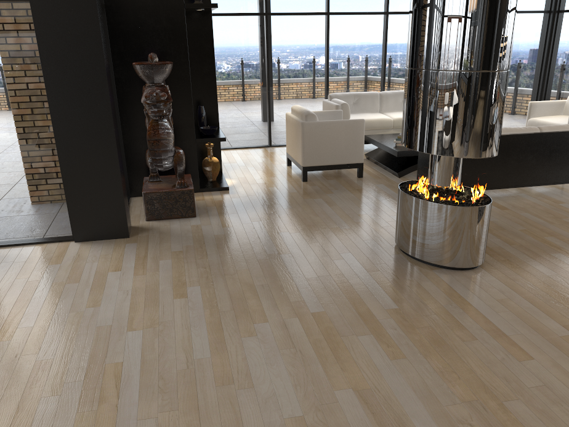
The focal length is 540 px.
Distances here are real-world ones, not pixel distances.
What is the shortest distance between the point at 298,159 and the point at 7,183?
3464 millimetres

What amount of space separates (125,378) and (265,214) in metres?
3.00

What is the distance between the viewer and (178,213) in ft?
18.5

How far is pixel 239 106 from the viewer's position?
29.6 feet

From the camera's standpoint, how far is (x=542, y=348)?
10.3ft

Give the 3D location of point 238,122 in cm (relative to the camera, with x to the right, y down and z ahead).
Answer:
(-75, -147, 911)

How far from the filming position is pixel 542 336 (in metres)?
3.27

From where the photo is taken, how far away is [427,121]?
161 inches

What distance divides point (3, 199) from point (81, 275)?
1220 millimetres

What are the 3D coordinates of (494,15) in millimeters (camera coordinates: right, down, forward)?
(1370, -1288, 3667)

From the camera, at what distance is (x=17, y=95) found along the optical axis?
469cm

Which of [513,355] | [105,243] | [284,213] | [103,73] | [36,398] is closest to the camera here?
[36,398]

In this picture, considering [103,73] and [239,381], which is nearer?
[239,381]

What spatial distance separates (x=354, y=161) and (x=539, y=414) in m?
4.80

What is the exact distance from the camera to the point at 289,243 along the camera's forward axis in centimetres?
491

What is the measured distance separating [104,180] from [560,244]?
13.4 feet

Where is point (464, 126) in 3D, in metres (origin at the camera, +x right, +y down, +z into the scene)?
(1.28, -0.61, 3.91)

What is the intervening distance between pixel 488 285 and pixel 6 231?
13.7ft

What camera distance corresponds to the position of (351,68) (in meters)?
9.23

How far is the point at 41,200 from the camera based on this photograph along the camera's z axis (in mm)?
4968

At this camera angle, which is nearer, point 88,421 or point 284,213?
point 88,421

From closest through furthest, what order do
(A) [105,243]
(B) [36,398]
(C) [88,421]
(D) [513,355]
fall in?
(C) [88,421] → (B) [36,398] → (D) [513,355] → (A) [105,243]
